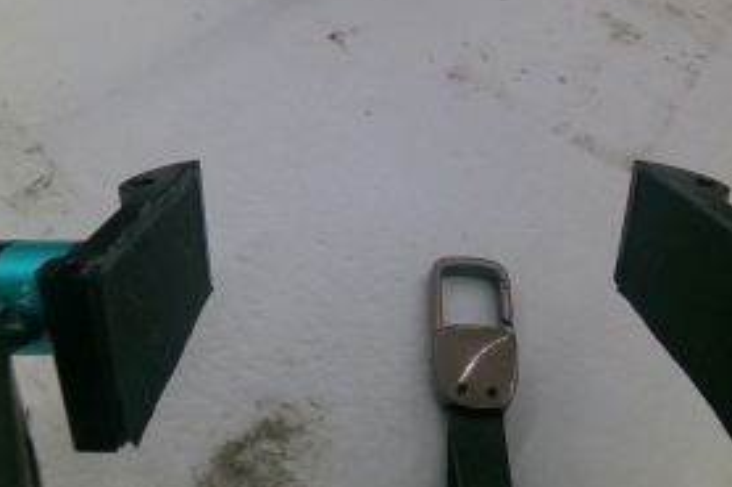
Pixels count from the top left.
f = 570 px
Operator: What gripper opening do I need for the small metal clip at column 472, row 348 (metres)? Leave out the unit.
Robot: 0.020
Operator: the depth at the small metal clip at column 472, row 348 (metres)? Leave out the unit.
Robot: 0.141
